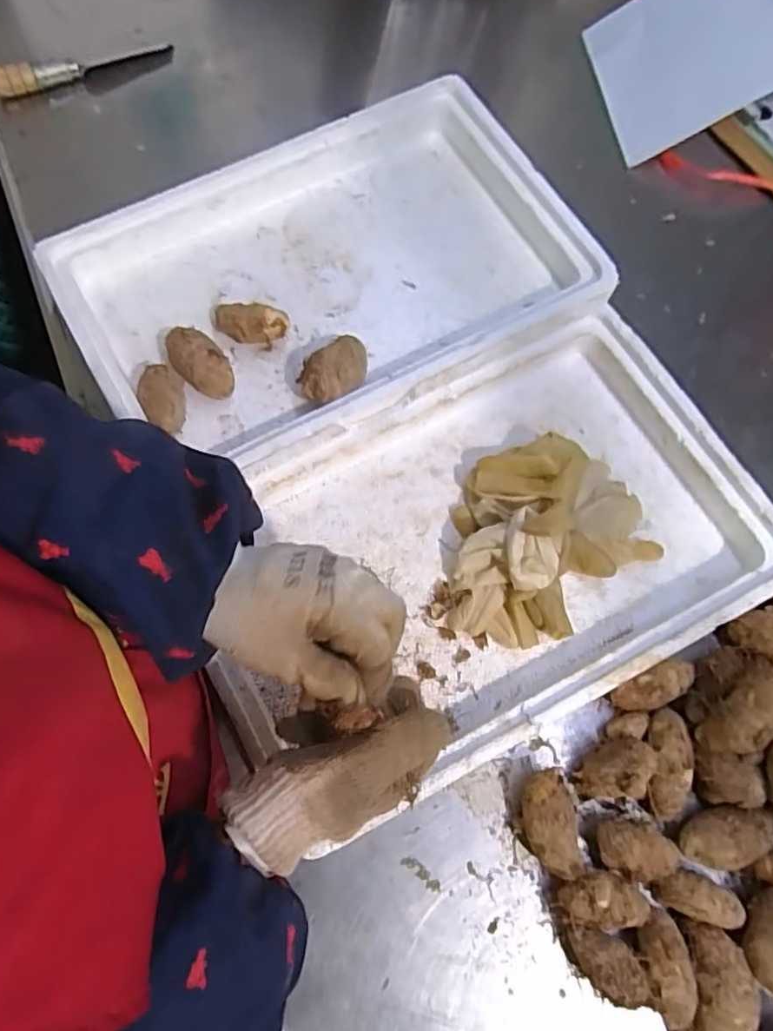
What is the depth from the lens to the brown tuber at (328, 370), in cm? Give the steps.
Edge pixels: (298, 387), (366, 351)
Actual size parallel to the image plane ≈ 7.1 cm
Size in the image = √((366 - 298)² + (387 - 351)²) = 77 px
Focal length ≈ 600 px
Depth = focal length · actual size / size in the image = 600 · 7.1 / 77 = 55.3 cm
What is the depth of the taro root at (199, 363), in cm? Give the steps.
Edge pixels: (169, 331), (232, 394)
Actual size parallel to the image plane ≈ 8.2 cm
Size in the image = √((232 - 169)² + (394 - 331)²) = 89 px
Depth = focal length · actual size / size in the image = 600 · 8.2 / 89 = 55.3 cm
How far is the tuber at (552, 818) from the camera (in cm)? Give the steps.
Edge pixels: (541, 770), (563, 880)
Actual size parallel to the image plane ≈ 8.8 cm
Size in the image = √((563 - 541)² + (880 - 770)²) = 112 px
Depth = focal length · actual size / size in the image = 600 · 8.8 / 112 = 47.1 cm
